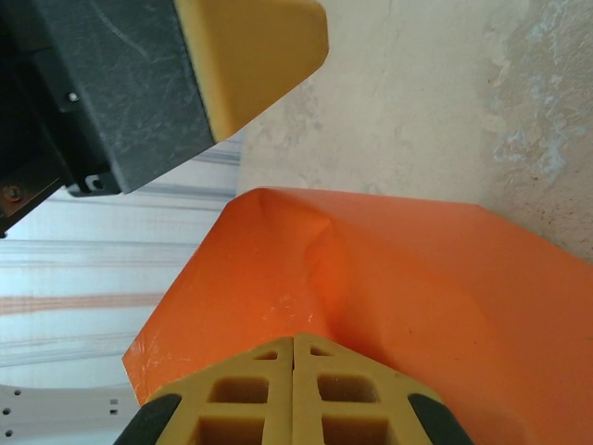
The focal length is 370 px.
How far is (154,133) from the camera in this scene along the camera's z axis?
0.095 metres

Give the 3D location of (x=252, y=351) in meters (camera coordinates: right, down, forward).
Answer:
(-0.009, 0.030, 0.082)

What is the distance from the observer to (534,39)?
0.201 m

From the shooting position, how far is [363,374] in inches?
2.83

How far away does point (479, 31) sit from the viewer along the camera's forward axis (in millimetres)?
232

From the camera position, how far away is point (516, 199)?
206 millimetres

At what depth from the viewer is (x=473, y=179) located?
23.2cm

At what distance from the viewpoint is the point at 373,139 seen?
1.064ft

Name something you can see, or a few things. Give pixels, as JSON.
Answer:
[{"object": "orange paper", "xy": [435, 287]}]

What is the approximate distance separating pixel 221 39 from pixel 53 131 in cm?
5.8

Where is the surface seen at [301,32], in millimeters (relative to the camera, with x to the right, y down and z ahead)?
(2, -48, 94)

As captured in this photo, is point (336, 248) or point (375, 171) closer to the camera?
point (336, 248)

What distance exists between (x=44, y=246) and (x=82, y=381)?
0.986ft

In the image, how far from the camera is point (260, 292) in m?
0.122

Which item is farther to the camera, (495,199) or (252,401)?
(495,199)

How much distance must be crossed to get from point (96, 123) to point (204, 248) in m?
0.062

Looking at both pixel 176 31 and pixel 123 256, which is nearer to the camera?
pixel 176 31

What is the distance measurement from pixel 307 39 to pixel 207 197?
0.639m
